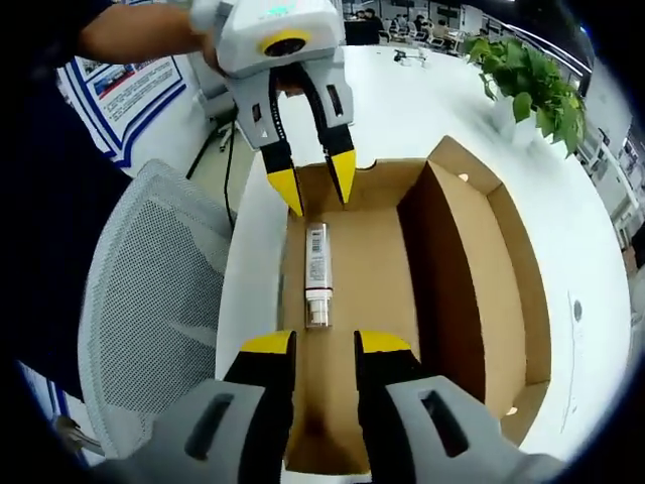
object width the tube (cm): 2.6
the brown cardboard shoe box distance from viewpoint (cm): 19.9
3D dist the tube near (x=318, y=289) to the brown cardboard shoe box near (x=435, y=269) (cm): 12.4
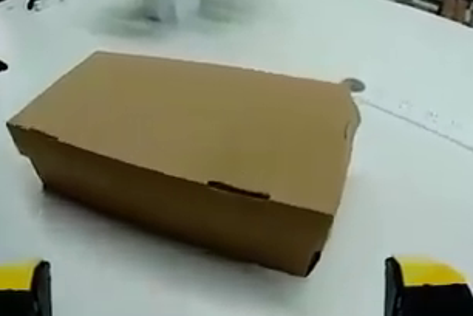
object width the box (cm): 16.5
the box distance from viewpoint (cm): 21.8
